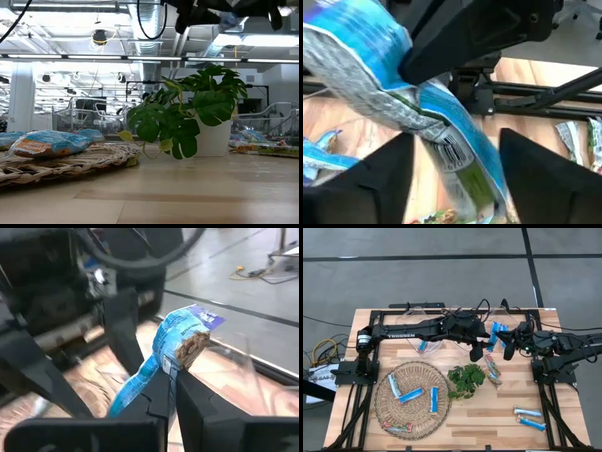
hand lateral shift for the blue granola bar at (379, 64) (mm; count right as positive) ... -30
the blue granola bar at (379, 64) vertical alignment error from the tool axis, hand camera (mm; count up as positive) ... +35
